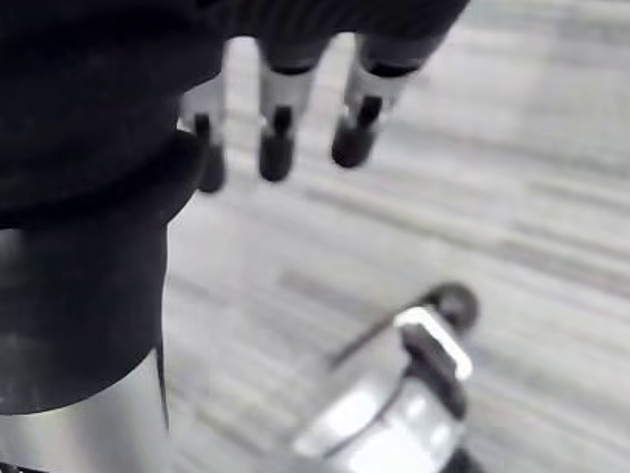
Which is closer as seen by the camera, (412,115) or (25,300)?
(25,300)

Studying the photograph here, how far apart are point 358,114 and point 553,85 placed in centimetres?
62.6

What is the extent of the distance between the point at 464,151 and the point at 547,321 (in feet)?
0.801

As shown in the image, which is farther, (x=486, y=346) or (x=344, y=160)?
(x=486, y=346)

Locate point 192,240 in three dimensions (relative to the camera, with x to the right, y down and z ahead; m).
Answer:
(-0.208, 0.007, 0.772)

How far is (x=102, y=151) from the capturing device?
5.9 cm

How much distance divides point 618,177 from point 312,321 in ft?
1.385

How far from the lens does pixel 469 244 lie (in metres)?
0.650

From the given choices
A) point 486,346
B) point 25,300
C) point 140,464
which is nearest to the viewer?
point 25,300

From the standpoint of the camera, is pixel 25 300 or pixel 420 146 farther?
pixel 420 146

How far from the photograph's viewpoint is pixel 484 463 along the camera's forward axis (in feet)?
1.904

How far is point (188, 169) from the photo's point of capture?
74 millimetres

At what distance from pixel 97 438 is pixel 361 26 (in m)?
0.098

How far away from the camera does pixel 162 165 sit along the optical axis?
0.227 feet

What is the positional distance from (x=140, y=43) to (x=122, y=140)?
0.044ft

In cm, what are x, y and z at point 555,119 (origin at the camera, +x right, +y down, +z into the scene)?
(31.3, -15.6, 66.4)

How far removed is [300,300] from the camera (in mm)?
687

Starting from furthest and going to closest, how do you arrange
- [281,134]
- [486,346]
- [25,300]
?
[486,346] > [281,134] > [25,300]

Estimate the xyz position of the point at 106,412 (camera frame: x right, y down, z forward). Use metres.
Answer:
(-0.038, 0.033, 0.082)

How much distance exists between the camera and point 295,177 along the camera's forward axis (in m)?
0.749

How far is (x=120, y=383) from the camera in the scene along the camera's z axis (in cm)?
8.1

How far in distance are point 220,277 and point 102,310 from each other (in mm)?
677

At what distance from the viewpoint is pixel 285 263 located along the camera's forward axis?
71.1 centimetres
